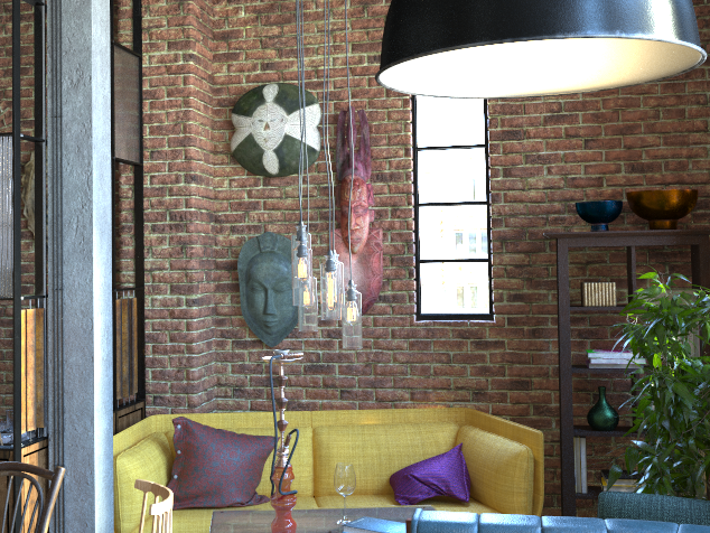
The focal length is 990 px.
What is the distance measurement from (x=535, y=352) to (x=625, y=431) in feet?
2.00

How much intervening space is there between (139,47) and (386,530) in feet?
9.53

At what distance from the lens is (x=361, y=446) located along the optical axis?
5084 millimetres

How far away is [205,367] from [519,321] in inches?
66.6

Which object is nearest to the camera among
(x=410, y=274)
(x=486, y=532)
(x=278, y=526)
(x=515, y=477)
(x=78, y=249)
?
(x=486, y=532)

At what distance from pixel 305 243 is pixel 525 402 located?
79.1 inches

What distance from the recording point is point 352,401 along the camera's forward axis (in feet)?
17.9

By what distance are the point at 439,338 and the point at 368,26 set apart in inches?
68.8

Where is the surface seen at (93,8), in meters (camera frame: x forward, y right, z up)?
(4.08, -1.11, 1.10)

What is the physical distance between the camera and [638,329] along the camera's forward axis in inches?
161

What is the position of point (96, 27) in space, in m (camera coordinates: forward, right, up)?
(4.11, -1.11, 1.03)

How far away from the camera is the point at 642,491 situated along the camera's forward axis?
3.95m

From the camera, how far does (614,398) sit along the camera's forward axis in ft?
17.1

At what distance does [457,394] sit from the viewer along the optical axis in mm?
5349

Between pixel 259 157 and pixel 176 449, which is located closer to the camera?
pixel 176 449

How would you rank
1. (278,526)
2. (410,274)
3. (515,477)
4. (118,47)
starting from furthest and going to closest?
(410,274), (118,47), (515,477), (278,526)

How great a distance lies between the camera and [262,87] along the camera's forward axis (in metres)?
5.39

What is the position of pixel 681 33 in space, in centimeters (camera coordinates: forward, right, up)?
(149, 48, 35)

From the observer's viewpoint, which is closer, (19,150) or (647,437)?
(19,150)

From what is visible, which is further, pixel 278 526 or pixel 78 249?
pixel 78 249

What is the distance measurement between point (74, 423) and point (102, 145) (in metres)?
1.19

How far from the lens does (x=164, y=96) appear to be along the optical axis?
5216 mm

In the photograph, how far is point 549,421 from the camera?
5277 millimetres
